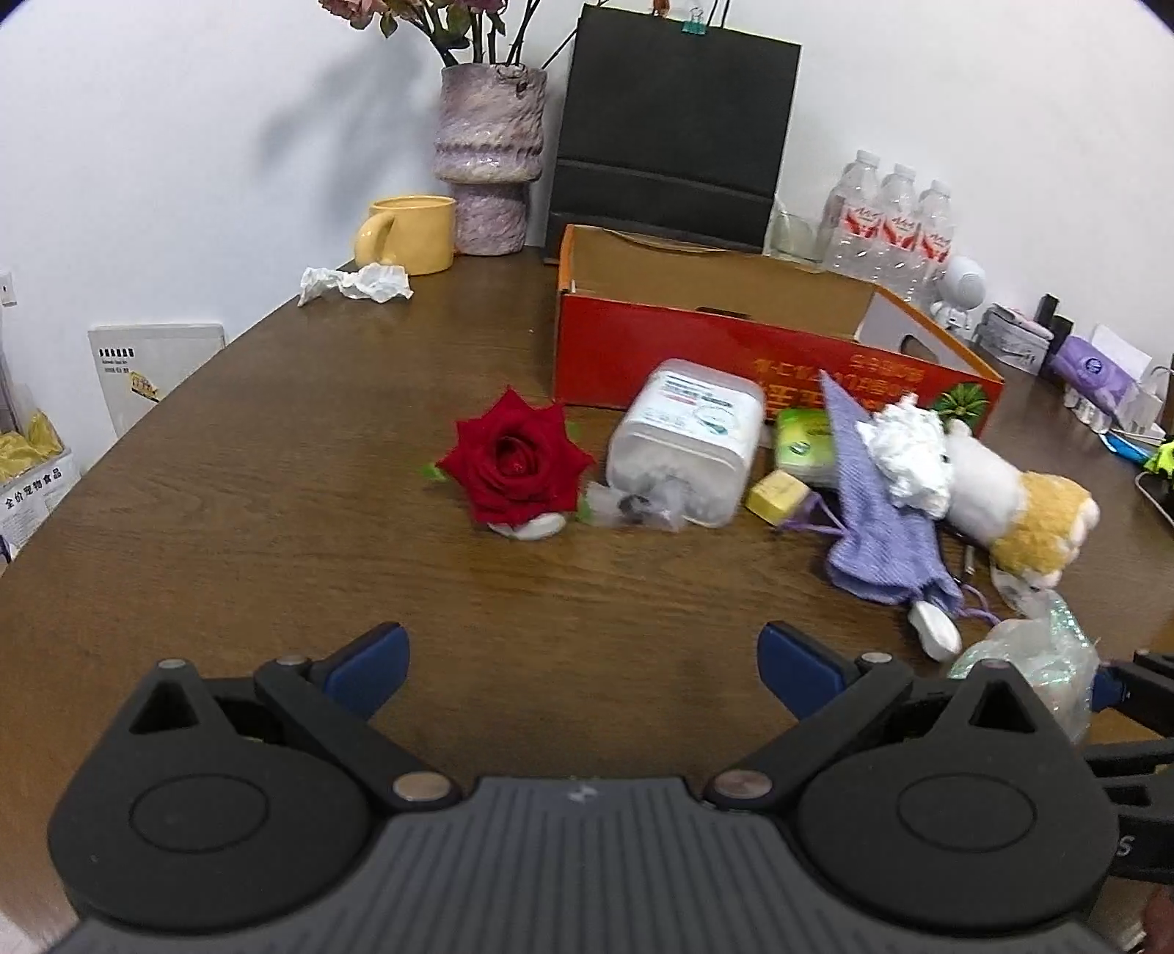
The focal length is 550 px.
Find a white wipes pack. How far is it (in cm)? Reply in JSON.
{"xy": [682, 439], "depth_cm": 24.2}
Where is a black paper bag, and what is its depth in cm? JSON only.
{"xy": [676, 132], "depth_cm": 51.7}
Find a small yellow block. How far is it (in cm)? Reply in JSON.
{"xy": [777, 495], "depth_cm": 26.5}
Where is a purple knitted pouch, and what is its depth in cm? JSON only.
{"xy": [872, 500], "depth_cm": 23.6}
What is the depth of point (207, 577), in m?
0.195
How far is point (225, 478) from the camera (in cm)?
24.6
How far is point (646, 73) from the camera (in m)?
0.479
